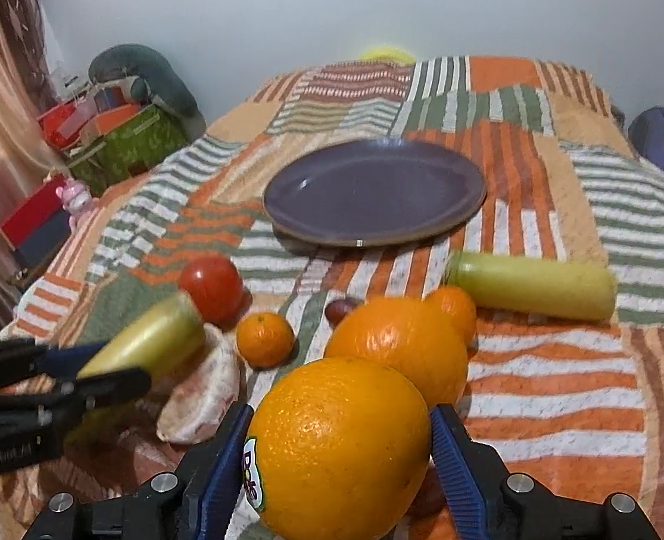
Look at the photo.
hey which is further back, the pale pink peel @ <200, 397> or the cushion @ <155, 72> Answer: cushion
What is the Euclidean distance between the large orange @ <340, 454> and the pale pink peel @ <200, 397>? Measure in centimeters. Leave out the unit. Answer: 12.3
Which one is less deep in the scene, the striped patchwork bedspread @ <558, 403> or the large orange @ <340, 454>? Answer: large orange
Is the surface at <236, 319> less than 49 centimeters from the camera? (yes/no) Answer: Yes.
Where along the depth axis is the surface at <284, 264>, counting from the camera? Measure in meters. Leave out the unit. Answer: 0.283
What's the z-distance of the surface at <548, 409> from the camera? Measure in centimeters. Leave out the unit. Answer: 15.0
